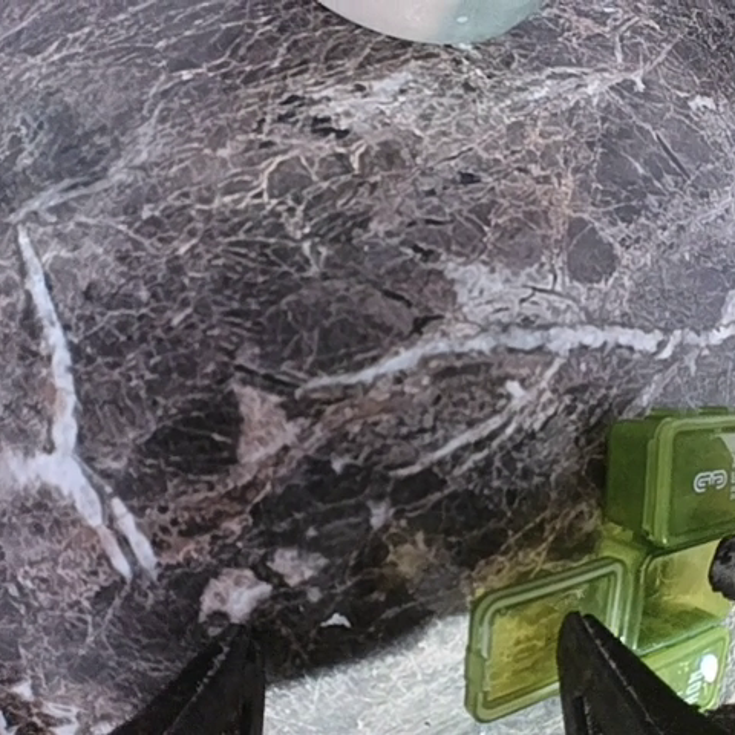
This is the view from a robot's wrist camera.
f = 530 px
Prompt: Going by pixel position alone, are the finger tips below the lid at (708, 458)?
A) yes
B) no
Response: A) yes

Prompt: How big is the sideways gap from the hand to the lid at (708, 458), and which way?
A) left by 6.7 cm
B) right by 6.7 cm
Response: B) right by 6.7 cm

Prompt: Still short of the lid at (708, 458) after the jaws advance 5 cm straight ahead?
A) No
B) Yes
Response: A) No

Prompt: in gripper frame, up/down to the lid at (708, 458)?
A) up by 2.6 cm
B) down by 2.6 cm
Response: A) up by 2.6 cm

